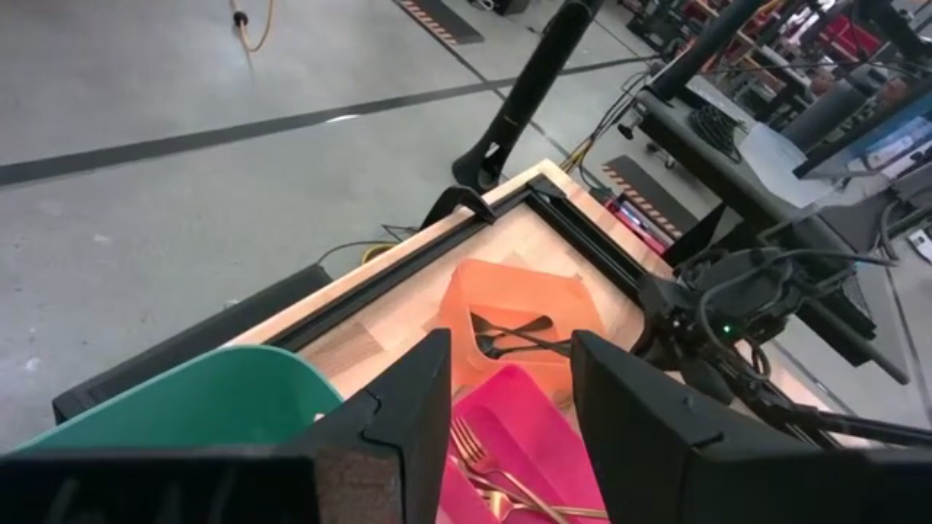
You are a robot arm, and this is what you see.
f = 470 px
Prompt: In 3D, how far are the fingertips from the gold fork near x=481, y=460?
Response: The gap is 373 mm.

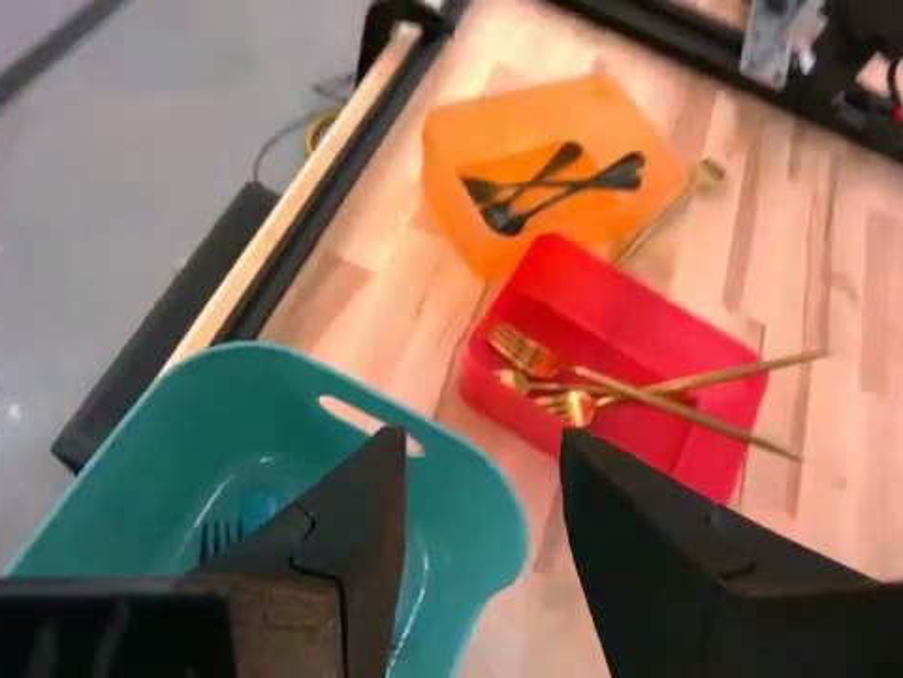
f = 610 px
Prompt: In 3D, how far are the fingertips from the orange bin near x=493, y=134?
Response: The gap is 447 mm.

